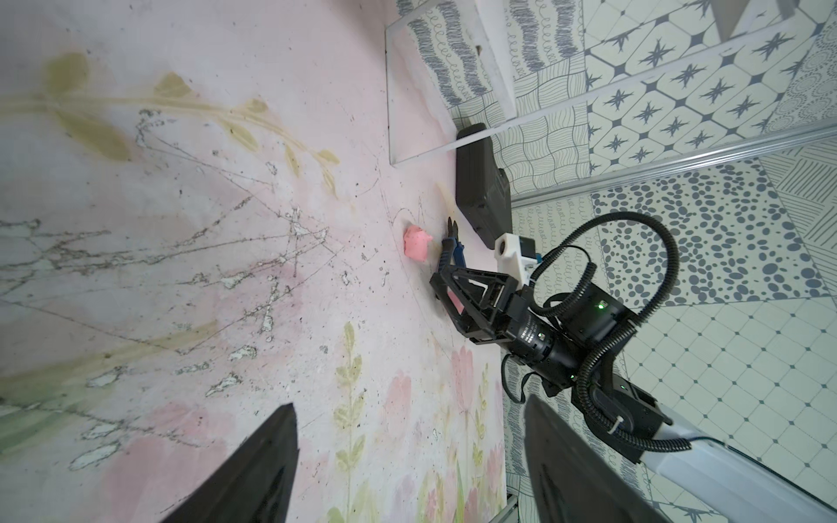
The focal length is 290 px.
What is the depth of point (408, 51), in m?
0.50
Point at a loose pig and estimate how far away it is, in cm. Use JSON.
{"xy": [417, 242], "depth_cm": 38.4}
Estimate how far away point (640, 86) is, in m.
0.59
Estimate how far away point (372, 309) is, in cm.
31.5
